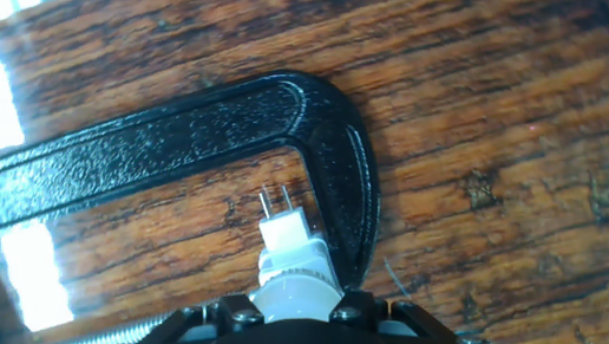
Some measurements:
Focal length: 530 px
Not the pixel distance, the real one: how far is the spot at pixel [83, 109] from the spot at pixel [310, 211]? Approximately 15.1 cm
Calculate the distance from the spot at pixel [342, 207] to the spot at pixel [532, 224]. Approximately 12.1 cm
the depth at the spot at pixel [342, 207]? Approximately 31.8 cm
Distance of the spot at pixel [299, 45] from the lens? Approximately 31.6 cm
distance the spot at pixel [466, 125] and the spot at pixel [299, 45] Approximately 11.3 cm
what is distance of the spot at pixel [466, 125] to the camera Approximately 32.4 cm
